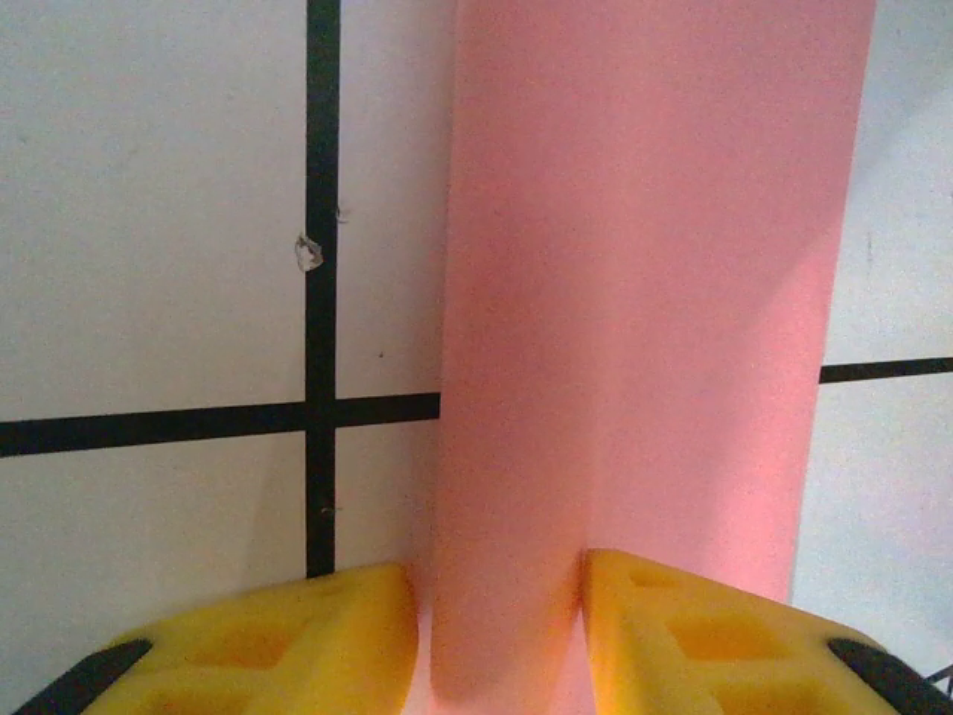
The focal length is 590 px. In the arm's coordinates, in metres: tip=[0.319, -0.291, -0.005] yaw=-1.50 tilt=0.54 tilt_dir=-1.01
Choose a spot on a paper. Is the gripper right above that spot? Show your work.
Paper: pixel (655, 297)
Going straight down, the gripper lands at: (482, 575)
Error right in the picture ≈ 0.023 m
Error up in the picture ≈ 0.044 m
Picture right, in the arm's axes = (cos(yaw), sin(yaw)) = (cos(-1.50), sin(-1.50)) = (0.071, -0.997)
Picture up, in the arm's axes = (-sin(yaw), cos(yaw)) = (0.997, 0.071)
Move = error right * picture right + error up * picture up = 0.023 * (0.071, -0.997) + 0.044 * (0.997, 0.071) = (0.046, -0.020) m
New position = tip + move = (0.319, -0.291) + (0.046, -0.020) = (0.365, -0.311) m
Length of the move = sqrt(0.046^2 + (-0.020)^2) = 0.050 m
Lined up (within 0.02 m)? 0.050 >= 0.02, so no
